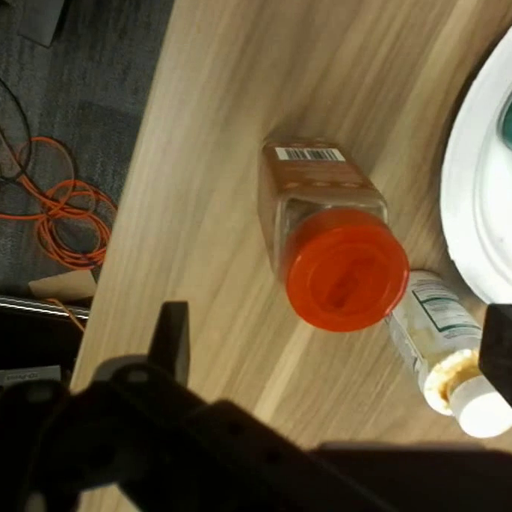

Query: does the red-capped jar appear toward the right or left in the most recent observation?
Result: Right.
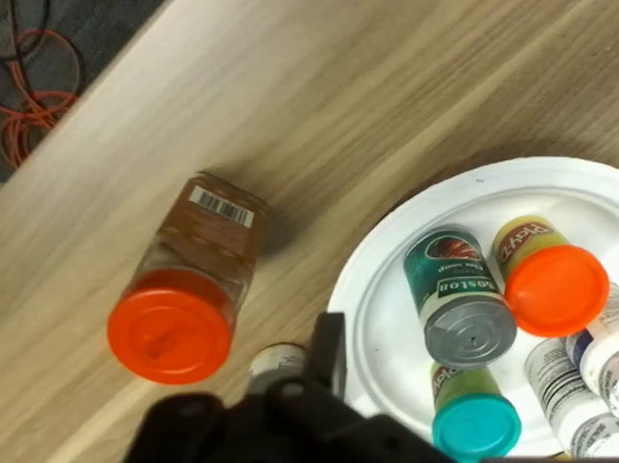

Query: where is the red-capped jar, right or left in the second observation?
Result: Left.
